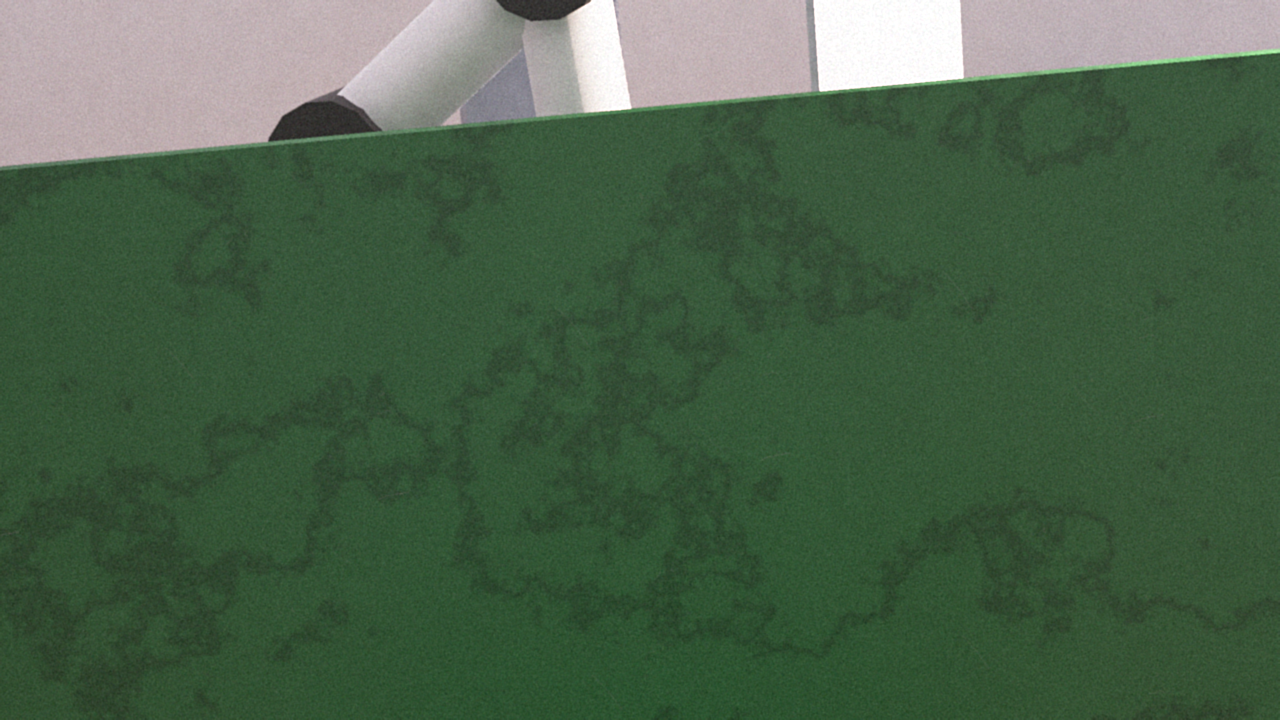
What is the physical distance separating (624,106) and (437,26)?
156 mm

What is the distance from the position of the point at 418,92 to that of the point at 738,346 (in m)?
0.44

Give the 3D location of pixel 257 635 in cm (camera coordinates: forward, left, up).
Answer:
(140.5, 24.4, -17.6)

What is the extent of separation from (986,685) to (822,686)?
0.360 feet

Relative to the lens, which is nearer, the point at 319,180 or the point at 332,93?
the point at 319,180

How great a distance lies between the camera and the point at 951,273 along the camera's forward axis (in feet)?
4.56

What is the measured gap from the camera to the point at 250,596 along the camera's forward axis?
1399 millimetres

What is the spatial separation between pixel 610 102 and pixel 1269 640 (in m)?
0.63

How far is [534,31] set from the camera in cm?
167.8

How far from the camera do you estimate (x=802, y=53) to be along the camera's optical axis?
208.40 inches

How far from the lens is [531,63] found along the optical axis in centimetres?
169.2

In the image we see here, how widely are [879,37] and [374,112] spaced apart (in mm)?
405

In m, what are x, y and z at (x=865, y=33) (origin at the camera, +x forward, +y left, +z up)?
(1.734, -0.178, 0.257)

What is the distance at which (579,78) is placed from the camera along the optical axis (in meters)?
1.68

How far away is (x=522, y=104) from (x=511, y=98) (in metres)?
0.02

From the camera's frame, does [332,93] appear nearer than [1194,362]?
No

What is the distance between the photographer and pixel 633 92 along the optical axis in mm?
5252

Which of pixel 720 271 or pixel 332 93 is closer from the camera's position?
pixel 720 271

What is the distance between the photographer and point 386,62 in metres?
1.71

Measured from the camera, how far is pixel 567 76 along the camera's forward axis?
5.500 ft

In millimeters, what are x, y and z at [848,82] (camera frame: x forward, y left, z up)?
(1718, -163, 217)
